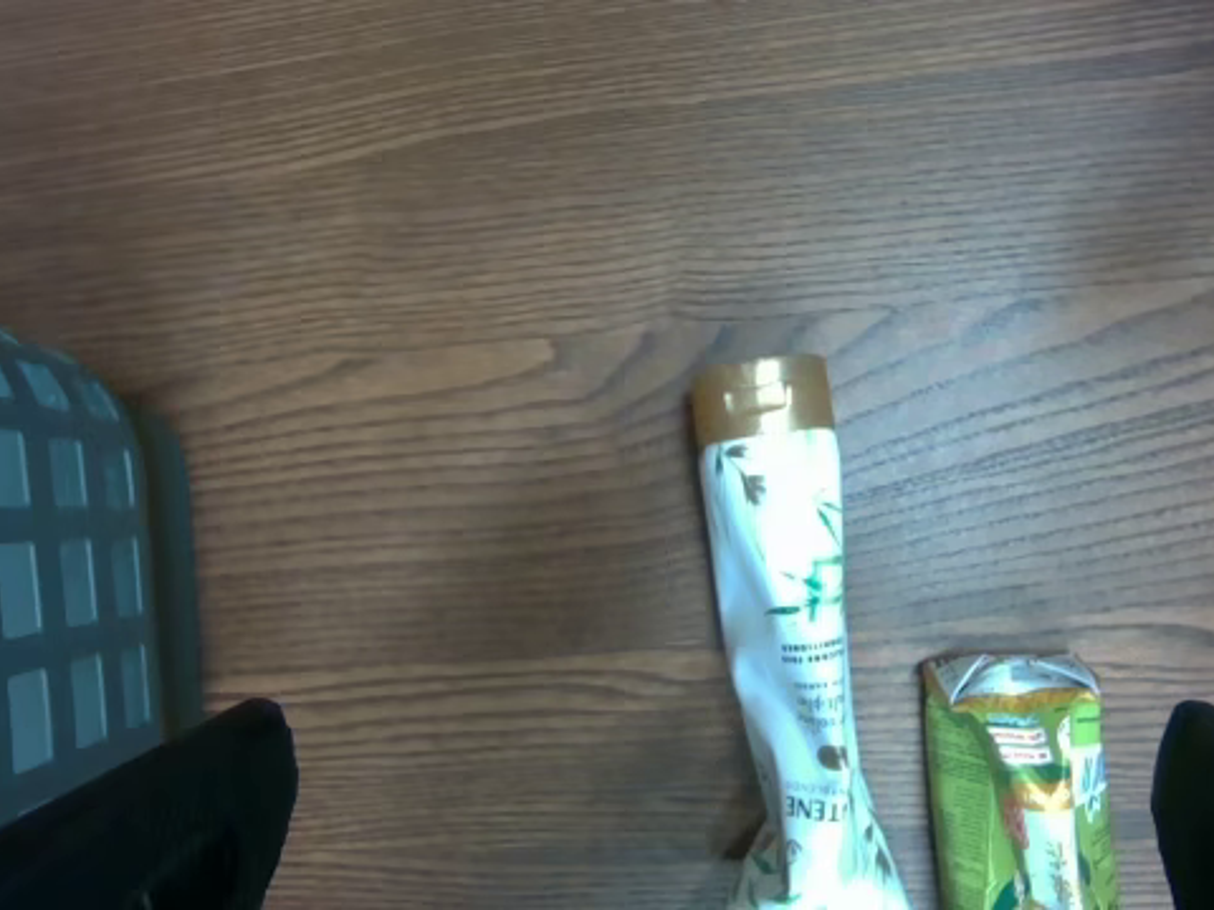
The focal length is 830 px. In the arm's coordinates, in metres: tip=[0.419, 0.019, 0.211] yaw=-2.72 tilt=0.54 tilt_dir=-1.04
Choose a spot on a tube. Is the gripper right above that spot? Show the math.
Tube: pixel (820, 863)
Going straight down, the gripper lands at: (739, 607)
Offset right in the image ≈ 0.025 m
Offset up in the image ≈ -0.076 m
Image right, in the arm's axes = (cos(yaw), sin(yaw)) = (cos(-2.72), sin(-2.72)) = (-0.912, -0.409)
Image up, in the arm's axes = (-sin(yaw), cos(yaw)) = (0.409, -0.912)
Move = offset right · image right + offset up · image up = 0.025 · (-0.912, -0.409) + (-0.076) · (0.409, -0.912) = (-0.054, 0.059) m
New position = tip + move = (0.419, 0.019) + (-0.054, 0.059) = (0.365, 0.078) m
Length of the move = √((-0.054)² + 0.059²) = 0.080 m
Lined up (within 0.02 m)? 0.080 ≥ 0.02, so no
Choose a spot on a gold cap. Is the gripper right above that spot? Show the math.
Gold cap: pixel (765, 395)
Going straight down, the gripper lands at: (739, 607)
Offset right in the image ≈ 0.009 m
Offset up in the image ≈ 0.068 m
Image right, in the arm's axes = (cos(yaw), sin(yaw)) = (cos(-2.72), sin(-2.72)) = (-0.912, -0.409)
Image up, in the arm's axes = (-sin(yaw), cos(yaw)) = (0.409, -0.912)
Move = offset right · image right + offset up · image up = 0.009 · (-0.912, -0.409) + 0.068 · (0.409, -0.912) = (0.020, -0.066) m
New position = tip + move = (0.419, 0.019) + (0.020, -0.066) = (0.439, -0.047) m
Length of the move = √(0.020² + (-0.066)²) = 0.069 m
Lined up (within 0.02 m)? 0.069 ≥ 0.02, so no
